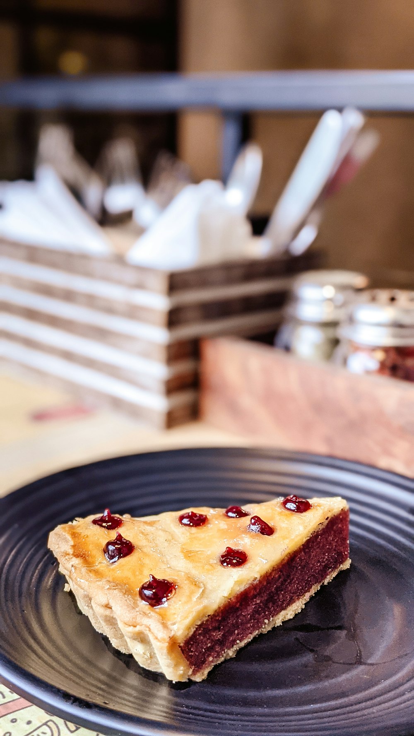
### The length of the golden glazed pastry top is what (m)?
0.117 meters

### For this image, determine the depth of the golden glazed pastry top. Answer in m.
0.457 meters

### What length does the slice of pie have (m)?
0.115 meters

